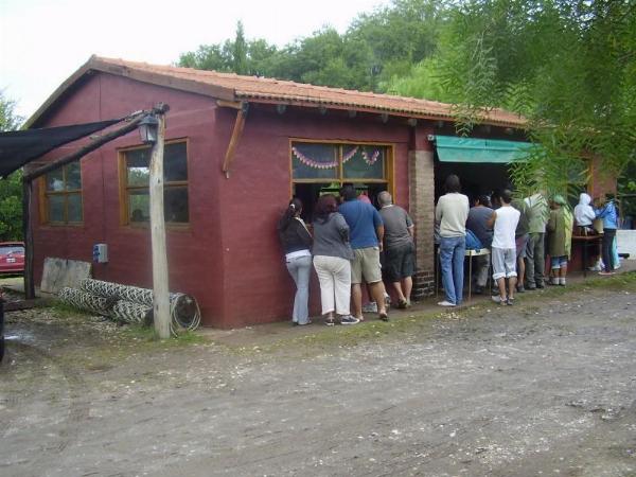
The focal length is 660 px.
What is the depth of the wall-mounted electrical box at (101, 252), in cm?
1114.8
